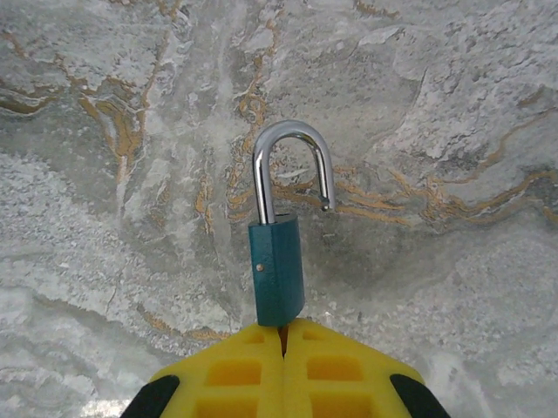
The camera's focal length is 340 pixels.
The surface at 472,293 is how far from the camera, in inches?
4.9 inches

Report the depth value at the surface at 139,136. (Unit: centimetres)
12.7 centimetres

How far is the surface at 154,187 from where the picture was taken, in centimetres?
12.8 centimetres

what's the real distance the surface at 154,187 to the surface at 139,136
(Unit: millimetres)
20 millimetres

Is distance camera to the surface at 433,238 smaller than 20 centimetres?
Yes

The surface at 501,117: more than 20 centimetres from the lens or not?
No

